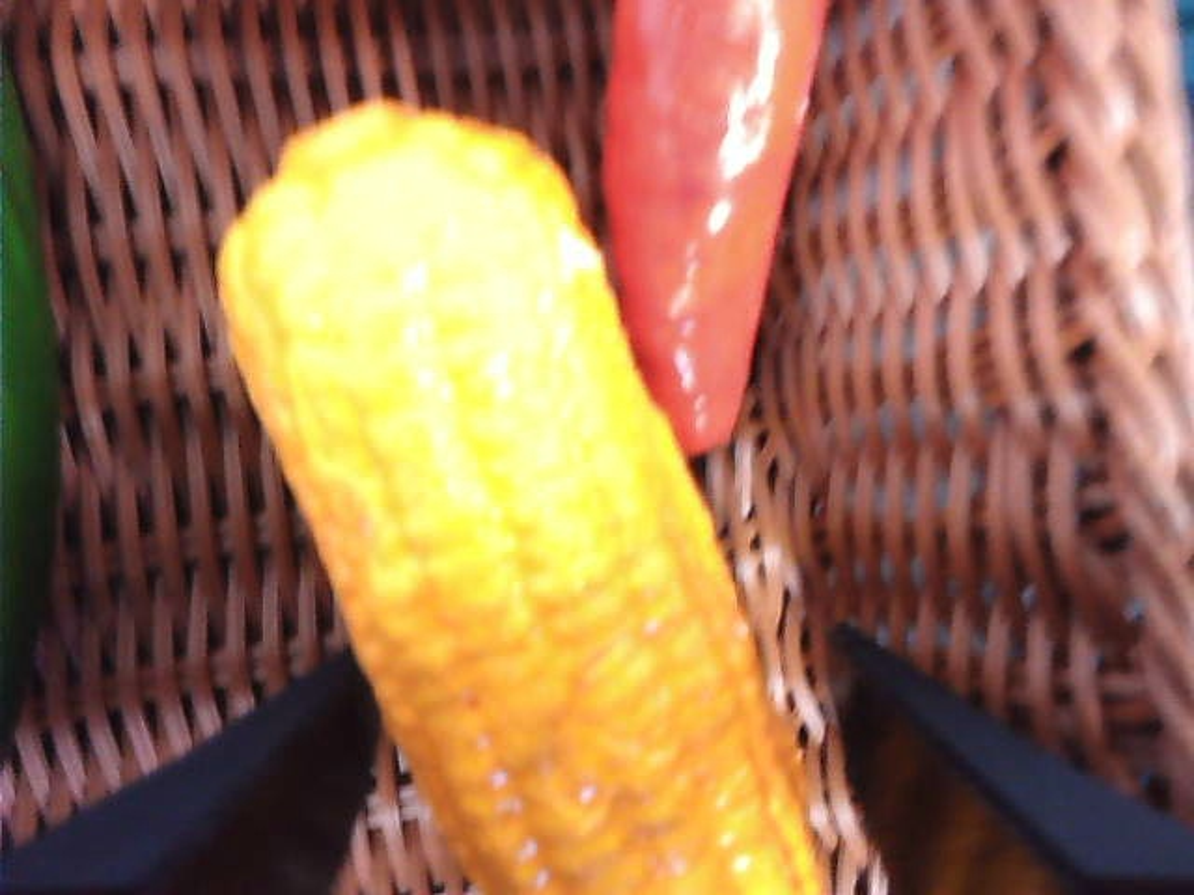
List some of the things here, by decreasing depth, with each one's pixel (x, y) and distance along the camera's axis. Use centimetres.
- brown wicker basket: [965, 435]; 11.2 cm
- red chili pepper: [708, 99]; 10.9 cm
- green vegetable: [28, 375]; 10.9 cm
- yellow corn cob: [530, 580]; 8.9 cm

